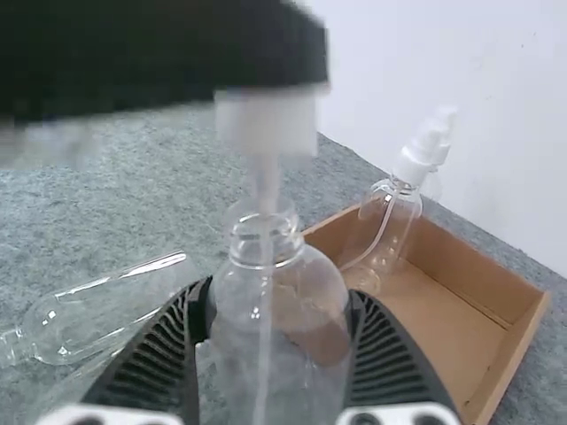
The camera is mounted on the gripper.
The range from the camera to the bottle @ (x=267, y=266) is 0.113 m.
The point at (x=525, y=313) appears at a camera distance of 0.309 m.
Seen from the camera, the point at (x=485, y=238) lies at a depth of 0.445 m.
